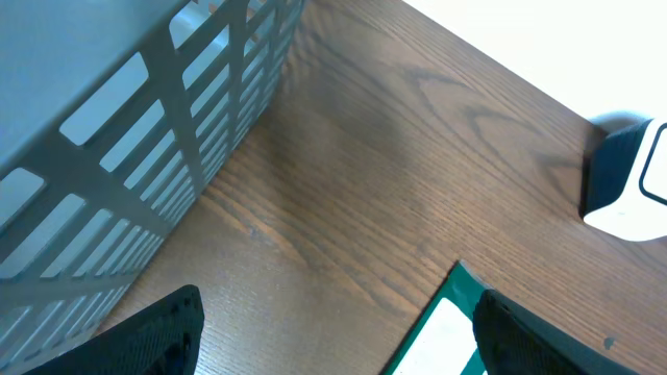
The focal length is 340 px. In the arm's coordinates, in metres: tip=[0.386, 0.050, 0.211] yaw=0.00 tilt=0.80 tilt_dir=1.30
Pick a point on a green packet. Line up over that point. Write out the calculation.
Green packet: pixel (439, 350)
Where the gripper would land: (266, 299)
Offset right in the picture ≈ 0.164 m
Offset up in the picture ≈ -0.046 m
Picture right, in the arm's axes = (cos(yaw), sin(yaw)) = (cos(0.00), sin(0.00)) = (1.000, 0.000)
Picture up, in the arm's axes = (-sin(yaw), cos(yaw)) = (0.000, 1.000)
Move = offset right · picture right + offset up · picture up = 0.164 · (1.000, 0.000) + (-0.046) · (0.000, 1.000) = (0.164, -0.046) m
New position = tip + move = (0.386, 0.050) + (0.164, -0.046) = (0.550, 0.004) m
Length of the move = √(0.164² + (-0.046)²) = 0.170 m
Already lined up (within 0.02 m)? 0.170 ≥ 0.02, so no
